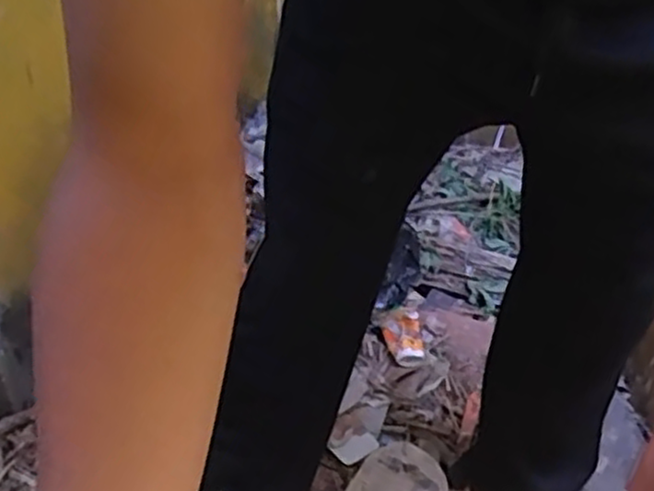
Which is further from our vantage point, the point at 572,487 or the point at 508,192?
the point at 508,192

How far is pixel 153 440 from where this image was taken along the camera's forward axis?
28.3 centimetres

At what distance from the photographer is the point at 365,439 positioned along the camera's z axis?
1.005 metres

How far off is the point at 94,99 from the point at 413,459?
0.762m

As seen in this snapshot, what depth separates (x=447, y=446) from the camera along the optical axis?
1.019 m

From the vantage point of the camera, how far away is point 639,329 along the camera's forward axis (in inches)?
26.41

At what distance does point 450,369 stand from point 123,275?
0.900 m

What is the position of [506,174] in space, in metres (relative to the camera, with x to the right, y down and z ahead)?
(0.351, -0.138, 1.391)

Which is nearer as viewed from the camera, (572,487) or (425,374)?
(572,487)

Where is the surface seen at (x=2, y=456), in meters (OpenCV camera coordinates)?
(-0.406, 0.266, 0.942)

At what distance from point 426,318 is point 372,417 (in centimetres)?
24.1

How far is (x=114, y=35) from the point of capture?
0.264 meters

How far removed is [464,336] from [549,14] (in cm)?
76.0

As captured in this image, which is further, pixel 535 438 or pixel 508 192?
pixel 508 192

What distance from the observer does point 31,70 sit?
888mm

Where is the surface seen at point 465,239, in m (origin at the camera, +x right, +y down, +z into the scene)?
(0.255, -0.011, 1.307)

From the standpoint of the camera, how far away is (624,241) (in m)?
0.630

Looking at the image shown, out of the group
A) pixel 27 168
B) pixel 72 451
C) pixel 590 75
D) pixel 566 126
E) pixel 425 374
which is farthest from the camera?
pixel 425 374

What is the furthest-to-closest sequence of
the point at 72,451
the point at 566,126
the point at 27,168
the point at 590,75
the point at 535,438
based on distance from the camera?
the point at 27,168 > the point at 535,438 > the point at 566,126 > the point at 590,75 > the point at 72,451

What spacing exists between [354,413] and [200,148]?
777 mm

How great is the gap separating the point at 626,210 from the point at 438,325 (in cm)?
60.0

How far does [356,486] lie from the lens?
0.896 meters

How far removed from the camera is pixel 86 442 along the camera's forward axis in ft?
0.888
